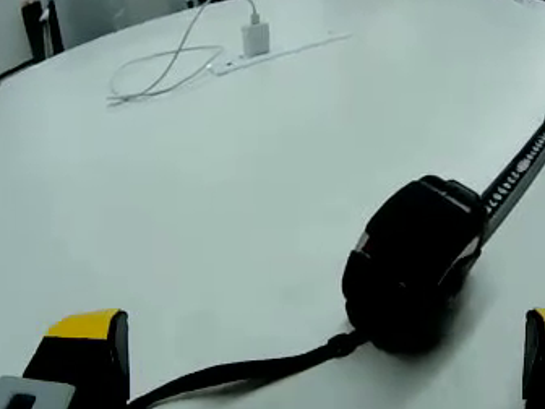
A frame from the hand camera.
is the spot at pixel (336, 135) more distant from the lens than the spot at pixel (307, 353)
Yes.
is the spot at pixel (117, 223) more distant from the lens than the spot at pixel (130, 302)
Yes.
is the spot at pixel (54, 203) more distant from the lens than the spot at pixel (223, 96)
No.
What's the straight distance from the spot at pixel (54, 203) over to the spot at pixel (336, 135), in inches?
The distance from the spot at pixel (54, 203) to the spot at pixel (336, 135) is 12.0 inches.
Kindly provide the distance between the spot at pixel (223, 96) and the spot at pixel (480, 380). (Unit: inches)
The straight-line distance between the spot at pixel (223, 96) and the spot at pixel (480, 380) is 16.3 inches.
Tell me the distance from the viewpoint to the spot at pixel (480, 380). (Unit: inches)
The spot at pixel (480, 380) lies at roughly 5.9 inches from the camera.
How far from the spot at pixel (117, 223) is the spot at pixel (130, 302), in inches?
The distance from the spot at pixel (130, 302) to the spot at pixel (117, 223) is 3.3 inches.
